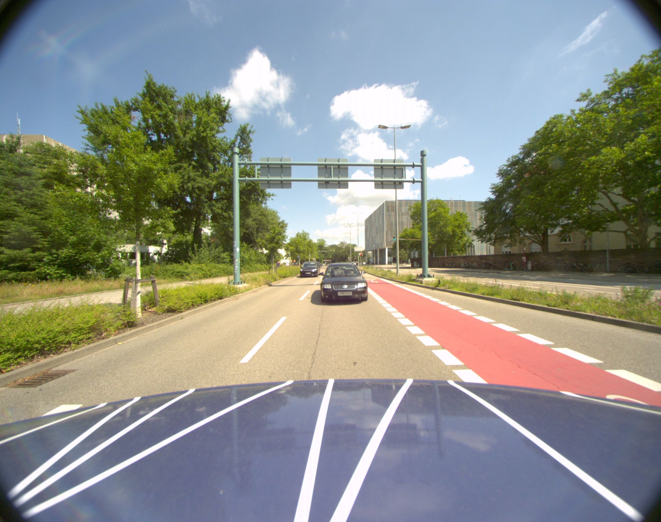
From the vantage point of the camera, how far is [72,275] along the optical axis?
12.9 m

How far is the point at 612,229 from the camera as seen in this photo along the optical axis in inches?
1106

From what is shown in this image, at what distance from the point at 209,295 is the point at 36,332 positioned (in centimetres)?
498

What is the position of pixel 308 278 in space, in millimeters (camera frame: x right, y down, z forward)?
(-2260, 1468, 23014)

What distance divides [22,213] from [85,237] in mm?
2489

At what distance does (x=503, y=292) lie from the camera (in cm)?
806

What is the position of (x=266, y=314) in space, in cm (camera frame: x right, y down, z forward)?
(-216, 167, 767)

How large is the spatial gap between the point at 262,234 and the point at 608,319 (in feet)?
117

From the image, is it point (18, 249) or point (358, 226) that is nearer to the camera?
point (18, 249)

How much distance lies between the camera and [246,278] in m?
14.7

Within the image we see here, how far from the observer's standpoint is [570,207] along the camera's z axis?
22.2m

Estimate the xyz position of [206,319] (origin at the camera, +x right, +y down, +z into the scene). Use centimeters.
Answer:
(-386, 172, 718)

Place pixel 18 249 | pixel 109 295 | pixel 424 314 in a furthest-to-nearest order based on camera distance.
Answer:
pixel 18 249, pixel 109 295, pixel 424 314

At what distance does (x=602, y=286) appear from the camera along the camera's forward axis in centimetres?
1459

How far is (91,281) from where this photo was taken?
39.1 feet

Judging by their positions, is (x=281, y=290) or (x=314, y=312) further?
(x=281, y=290)

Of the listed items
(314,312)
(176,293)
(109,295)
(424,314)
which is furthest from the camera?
(109,295)

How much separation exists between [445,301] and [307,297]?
227 inches

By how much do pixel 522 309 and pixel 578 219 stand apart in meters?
27.5

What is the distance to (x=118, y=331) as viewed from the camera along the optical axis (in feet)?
17.3

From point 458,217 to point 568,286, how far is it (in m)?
40.5

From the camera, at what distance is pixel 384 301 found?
29.8ft

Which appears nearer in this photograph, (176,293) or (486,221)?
(176,293)
